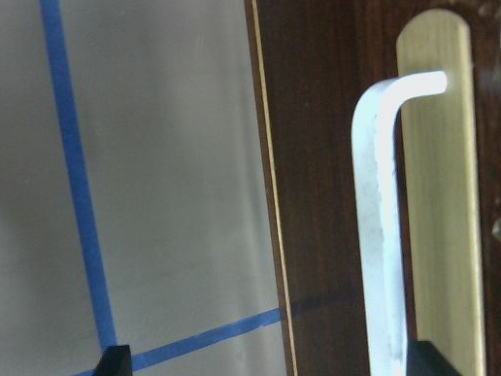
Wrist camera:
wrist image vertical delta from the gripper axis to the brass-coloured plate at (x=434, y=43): 0.11 m up
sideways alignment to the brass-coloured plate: 0.06 m to the right
